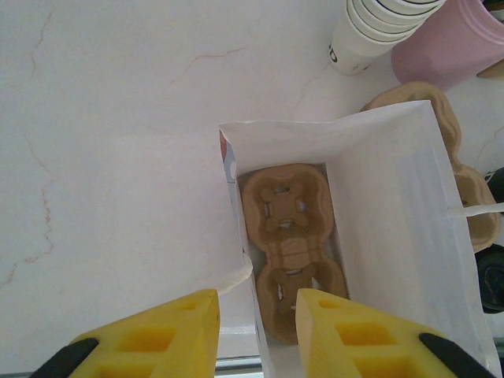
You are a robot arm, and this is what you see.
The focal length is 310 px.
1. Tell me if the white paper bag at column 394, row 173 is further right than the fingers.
yes
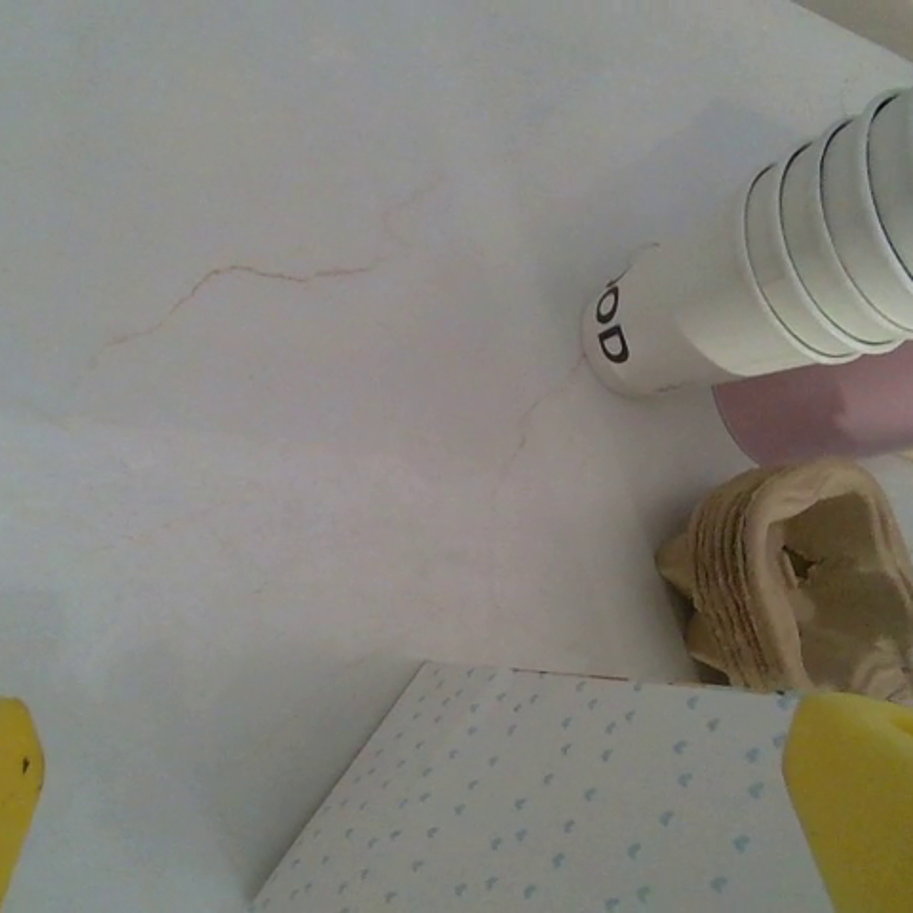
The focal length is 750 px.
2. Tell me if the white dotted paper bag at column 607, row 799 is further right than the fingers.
yes
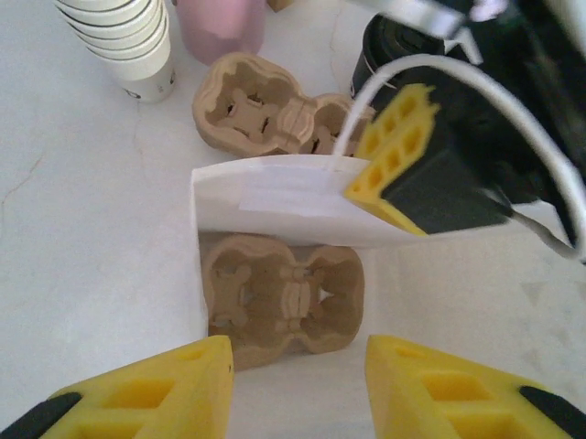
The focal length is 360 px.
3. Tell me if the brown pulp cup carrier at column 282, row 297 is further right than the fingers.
no
